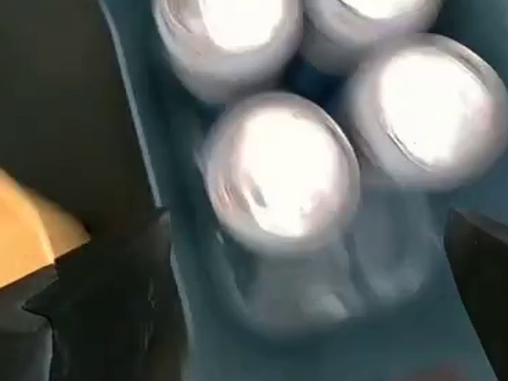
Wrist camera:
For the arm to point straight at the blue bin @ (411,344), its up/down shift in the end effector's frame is 16.3 centimetres down.
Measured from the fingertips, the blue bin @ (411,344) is 22.5 centimetres away.
